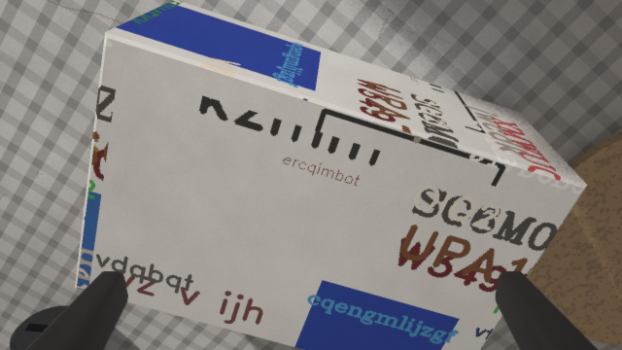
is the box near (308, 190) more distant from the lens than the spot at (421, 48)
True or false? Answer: false
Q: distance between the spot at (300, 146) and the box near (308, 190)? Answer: A straight line from the spot at (300, 146) to the box near (308, 190) would be 1.2 cm long.
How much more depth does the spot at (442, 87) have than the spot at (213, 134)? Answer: The depth gap between the spot at (213, 134) and the farther spot at (442, 87) is 4.5 cm.
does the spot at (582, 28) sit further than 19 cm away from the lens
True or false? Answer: false
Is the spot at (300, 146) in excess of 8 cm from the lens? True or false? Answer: true
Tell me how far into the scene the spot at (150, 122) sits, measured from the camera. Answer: Relative to the camera, the spot at (150, 122) sits at a depth of 11.5 cm.
